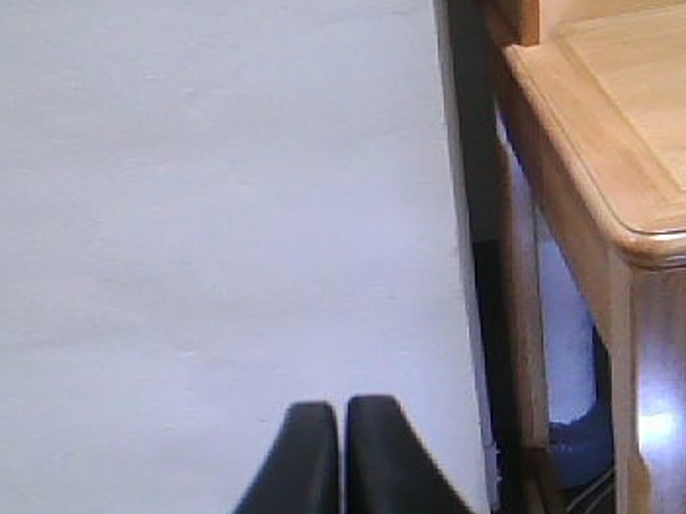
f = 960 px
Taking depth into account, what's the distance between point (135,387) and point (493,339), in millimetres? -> ~503 millimetres
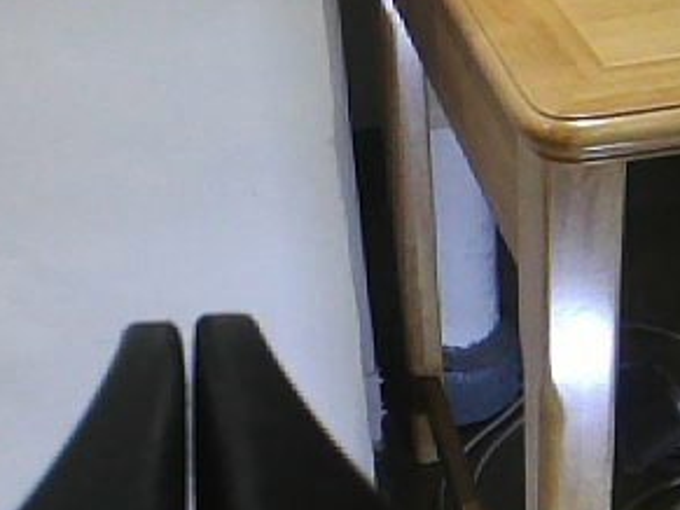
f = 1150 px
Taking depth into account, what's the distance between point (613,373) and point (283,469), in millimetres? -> ~577 millimetres
